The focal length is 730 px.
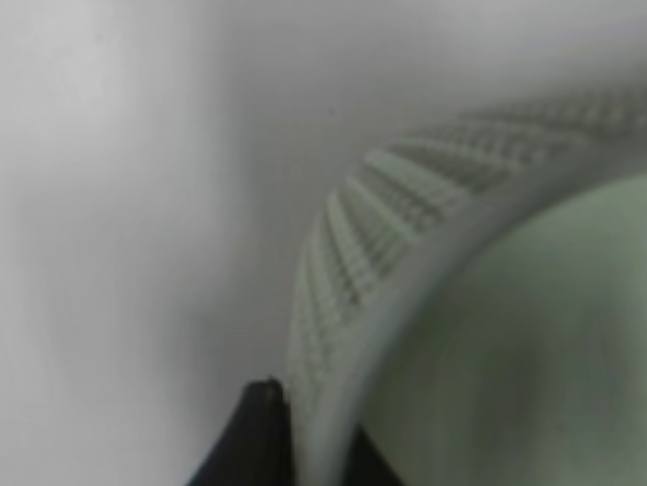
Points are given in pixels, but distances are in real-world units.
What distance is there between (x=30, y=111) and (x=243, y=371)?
9.5 centimetres

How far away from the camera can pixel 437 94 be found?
198mm

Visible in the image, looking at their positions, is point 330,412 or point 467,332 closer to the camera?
point 330,412

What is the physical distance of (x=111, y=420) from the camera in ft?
0.703

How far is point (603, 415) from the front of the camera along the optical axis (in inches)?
6.87

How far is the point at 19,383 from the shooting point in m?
0.205

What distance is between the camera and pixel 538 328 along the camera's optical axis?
0.168 m

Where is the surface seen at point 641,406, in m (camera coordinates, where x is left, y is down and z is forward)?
(-0.073, 0.038, 0.175)

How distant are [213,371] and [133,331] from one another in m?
0.027

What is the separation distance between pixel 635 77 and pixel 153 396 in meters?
0.164

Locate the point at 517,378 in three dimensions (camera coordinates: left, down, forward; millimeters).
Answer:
(-44, 31, 169)

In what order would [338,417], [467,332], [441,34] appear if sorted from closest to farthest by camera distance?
[338,417]
[467,332]
[441,34]

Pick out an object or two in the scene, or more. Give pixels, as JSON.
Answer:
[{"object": "basket wall", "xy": [394, 225]}]

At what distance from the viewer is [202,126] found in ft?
0.623

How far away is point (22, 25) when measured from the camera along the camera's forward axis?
0.568 feet

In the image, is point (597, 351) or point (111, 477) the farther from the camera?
point (111, 477)

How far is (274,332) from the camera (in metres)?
0.214

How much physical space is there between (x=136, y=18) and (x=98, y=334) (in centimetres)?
8.7
